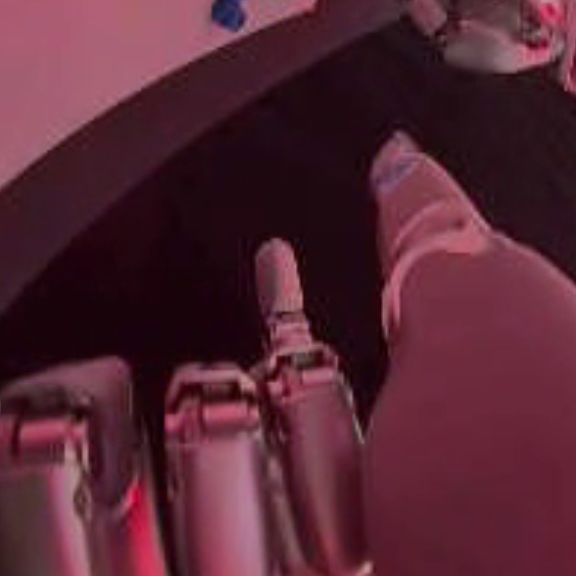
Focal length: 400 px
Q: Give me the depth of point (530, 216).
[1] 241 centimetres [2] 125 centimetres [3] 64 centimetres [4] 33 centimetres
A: 2
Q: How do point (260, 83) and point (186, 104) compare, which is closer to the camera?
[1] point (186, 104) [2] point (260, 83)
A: 1
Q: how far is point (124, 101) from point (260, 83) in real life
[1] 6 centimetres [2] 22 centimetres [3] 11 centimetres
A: 2
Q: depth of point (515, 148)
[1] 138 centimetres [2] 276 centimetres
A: 1
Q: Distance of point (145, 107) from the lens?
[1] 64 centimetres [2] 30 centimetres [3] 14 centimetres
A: 2
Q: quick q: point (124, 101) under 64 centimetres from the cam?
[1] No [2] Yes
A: 2
